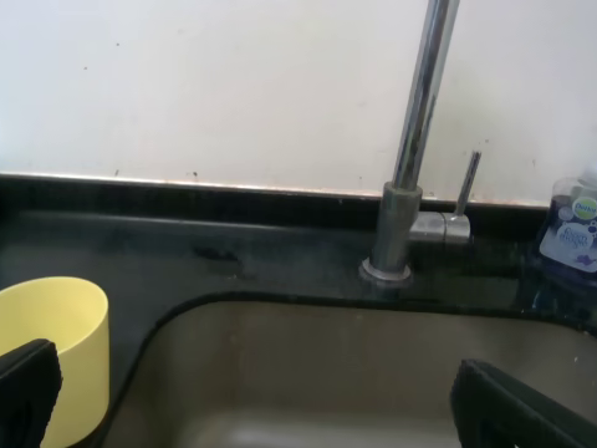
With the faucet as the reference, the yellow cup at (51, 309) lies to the left in the picture.
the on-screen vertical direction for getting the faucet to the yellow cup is down
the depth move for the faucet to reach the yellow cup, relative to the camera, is closer
